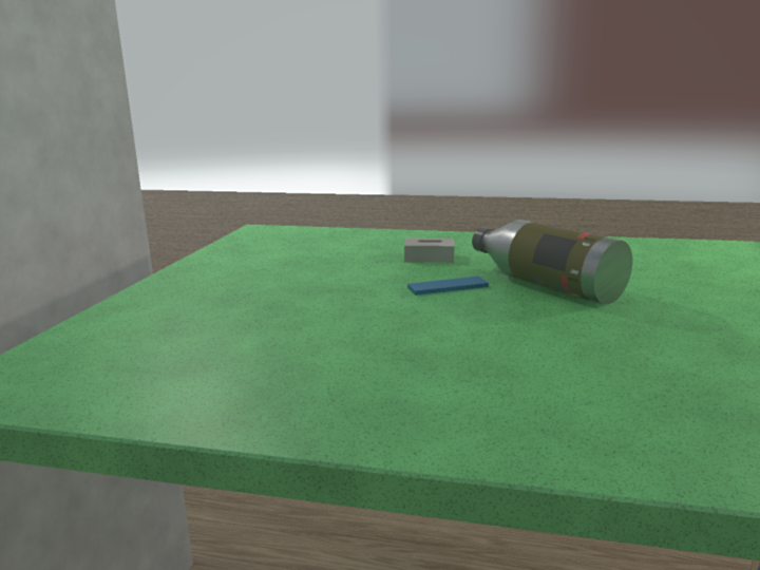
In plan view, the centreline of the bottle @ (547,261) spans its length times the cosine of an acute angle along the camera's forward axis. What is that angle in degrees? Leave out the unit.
37
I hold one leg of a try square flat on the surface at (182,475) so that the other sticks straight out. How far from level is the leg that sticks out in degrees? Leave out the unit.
0
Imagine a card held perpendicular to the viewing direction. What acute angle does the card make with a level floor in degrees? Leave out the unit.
72
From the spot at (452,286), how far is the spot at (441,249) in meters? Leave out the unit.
0.112
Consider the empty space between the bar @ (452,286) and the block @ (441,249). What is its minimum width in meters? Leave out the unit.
0.075
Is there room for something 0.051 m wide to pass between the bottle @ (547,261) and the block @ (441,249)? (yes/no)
No
